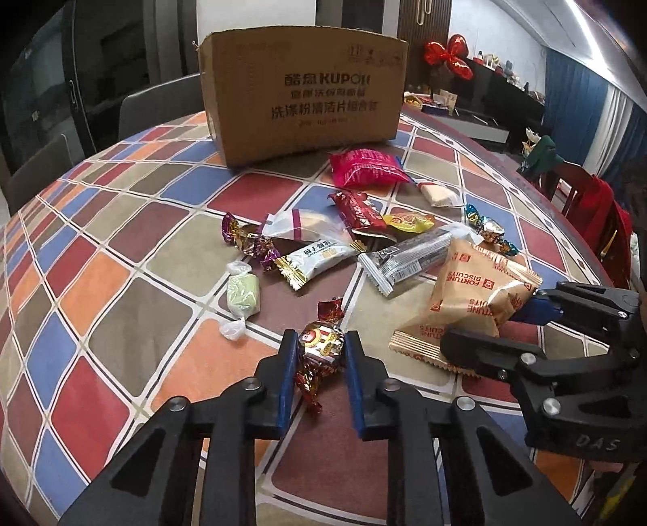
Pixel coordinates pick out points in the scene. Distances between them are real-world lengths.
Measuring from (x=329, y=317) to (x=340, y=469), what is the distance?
3.04 inches

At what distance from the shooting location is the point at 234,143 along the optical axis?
0.677 feet

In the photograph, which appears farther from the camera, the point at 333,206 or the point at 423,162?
the point at 423,162

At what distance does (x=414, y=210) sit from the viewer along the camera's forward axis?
20.2 cm

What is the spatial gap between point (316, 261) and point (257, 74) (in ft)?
0.593

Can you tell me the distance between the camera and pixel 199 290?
14.4 centimetres

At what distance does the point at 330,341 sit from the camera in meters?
0.111

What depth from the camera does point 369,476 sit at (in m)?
0.084

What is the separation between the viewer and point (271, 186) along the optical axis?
216 millimetres

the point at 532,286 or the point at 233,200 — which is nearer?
the point at 532,286

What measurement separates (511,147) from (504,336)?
13.343 feet

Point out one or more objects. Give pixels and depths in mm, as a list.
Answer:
- round gold-and-red foil candy [322, 346]: 109 mm

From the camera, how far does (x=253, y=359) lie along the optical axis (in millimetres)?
119

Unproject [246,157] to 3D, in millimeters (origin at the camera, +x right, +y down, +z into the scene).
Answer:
(-76, -119, 224)

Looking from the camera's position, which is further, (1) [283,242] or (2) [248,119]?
(2) [248,119]

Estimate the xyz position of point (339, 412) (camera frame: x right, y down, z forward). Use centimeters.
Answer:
(0.9, 6.5, 10.5)

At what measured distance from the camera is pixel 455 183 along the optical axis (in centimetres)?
24.4

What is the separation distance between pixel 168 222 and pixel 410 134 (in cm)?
36.4
